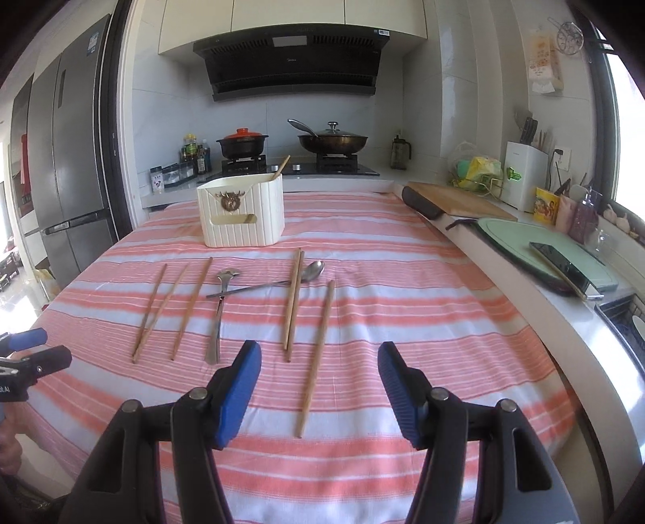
Depth-wise, the surface at (x=446, y=213) or the surface at (x=361, y=134): which comes first?
Answer: The surface at (x=446, y=213)
If I'm looking through this camera, how far away is the surface at (x=185, y=176)? I need it in centimeters.
Answer: 101.2 centimetres
Is the surface at (x=421, y=292) nearer to the camera than the surface at (x=125, y=167), or the other way round?
Answer: The surface at (x=421, y=292)
What's the range from the camera to the surface at (x=335, y=310)? I need it in centimeters.
Answer: 30.6 centimetres
